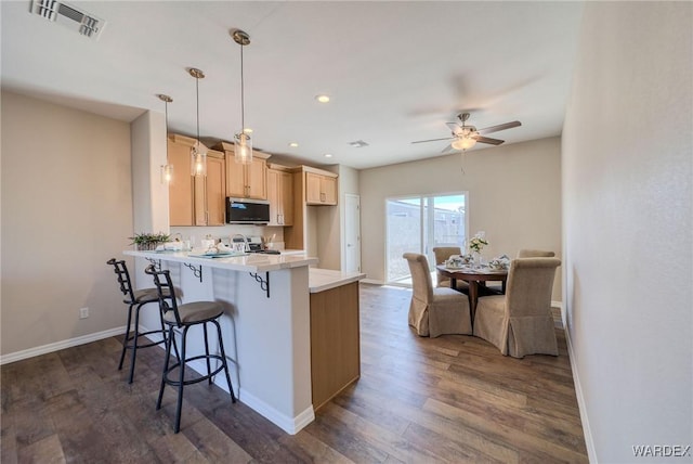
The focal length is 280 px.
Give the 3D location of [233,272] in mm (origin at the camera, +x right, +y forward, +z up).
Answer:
(-873, 2156, -313)

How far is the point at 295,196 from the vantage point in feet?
18.4

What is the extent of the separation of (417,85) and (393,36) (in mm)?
780

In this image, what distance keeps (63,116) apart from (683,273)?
4.86 m

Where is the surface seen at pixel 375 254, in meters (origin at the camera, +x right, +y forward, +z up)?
(0.67, 6.48, -0.51)

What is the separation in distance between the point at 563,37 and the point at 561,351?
283 cm

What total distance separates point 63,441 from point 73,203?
101 inches

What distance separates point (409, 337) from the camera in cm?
329

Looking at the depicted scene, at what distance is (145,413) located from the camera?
6.54 ft

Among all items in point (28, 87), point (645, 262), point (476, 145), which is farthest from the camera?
point (476, 145)

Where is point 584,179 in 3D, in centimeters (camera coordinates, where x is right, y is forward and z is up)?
(166, 195, 37)

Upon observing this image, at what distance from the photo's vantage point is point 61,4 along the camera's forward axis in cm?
175

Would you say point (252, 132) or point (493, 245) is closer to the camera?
point (252, 132)

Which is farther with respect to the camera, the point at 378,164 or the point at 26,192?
the point at 378,164

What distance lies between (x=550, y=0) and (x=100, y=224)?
4.74 metres

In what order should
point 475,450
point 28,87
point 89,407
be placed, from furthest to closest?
point 28,87, point 89,407, point 475,450

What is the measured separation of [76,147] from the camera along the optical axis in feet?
10.6

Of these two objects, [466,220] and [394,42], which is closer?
[394,42]

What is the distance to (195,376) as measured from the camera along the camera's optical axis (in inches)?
96.7

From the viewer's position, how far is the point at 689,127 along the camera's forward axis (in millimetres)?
616

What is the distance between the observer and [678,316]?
665 mm

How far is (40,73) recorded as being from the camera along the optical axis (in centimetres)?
247

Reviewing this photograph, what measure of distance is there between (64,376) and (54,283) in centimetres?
116
